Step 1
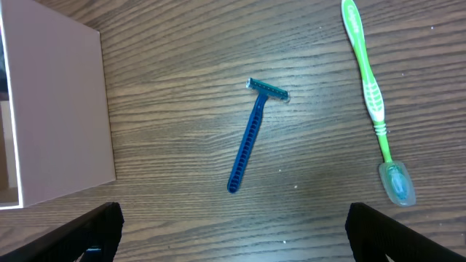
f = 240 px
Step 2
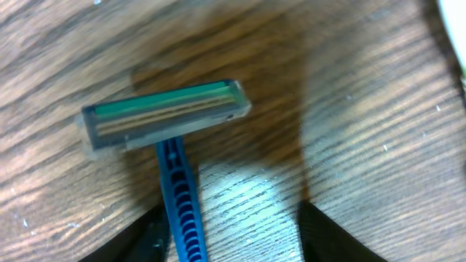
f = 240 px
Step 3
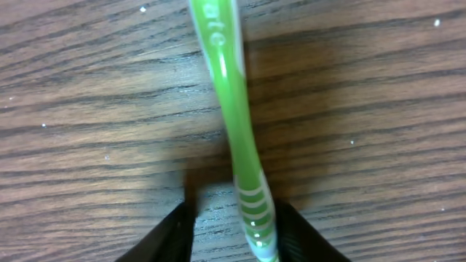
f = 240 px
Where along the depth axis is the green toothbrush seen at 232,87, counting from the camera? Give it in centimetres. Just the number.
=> 7
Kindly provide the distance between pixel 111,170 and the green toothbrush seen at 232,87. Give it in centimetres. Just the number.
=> 6
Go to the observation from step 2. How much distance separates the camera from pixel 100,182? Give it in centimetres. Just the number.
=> 9
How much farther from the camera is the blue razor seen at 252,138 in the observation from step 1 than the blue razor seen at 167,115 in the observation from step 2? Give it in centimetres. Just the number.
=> 17
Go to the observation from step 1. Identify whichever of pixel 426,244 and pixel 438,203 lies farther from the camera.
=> pixel 438,203
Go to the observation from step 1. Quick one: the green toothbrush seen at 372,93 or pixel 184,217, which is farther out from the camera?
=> pixel 184,217
